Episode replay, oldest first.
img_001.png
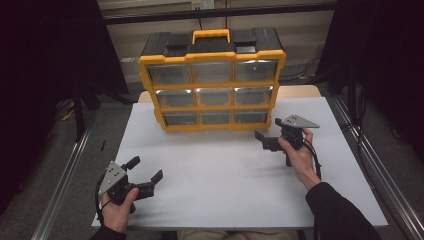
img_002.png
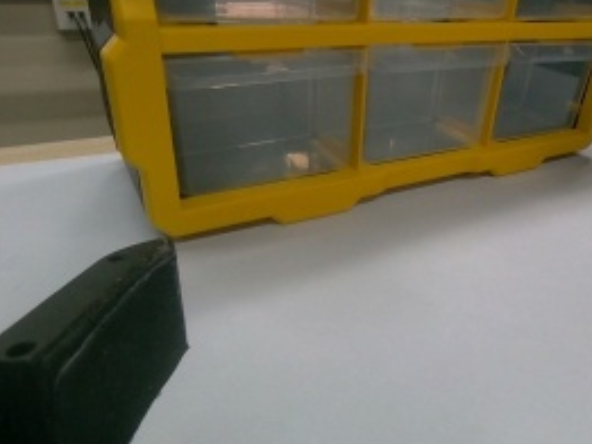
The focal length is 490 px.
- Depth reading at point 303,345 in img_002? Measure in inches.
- 9 inches.
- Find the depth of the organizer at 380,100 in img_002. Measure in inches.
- 13 inches.
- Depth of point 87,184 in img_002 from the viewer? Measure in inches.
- 15 inches.
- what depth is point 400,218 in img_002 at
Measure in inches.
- 13 inches.
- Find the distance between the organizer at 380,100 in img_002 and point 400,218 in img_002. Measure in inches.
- 3 inches.
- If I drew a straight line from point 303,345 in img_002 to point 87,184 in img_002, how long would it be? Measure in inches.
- 9 inches.
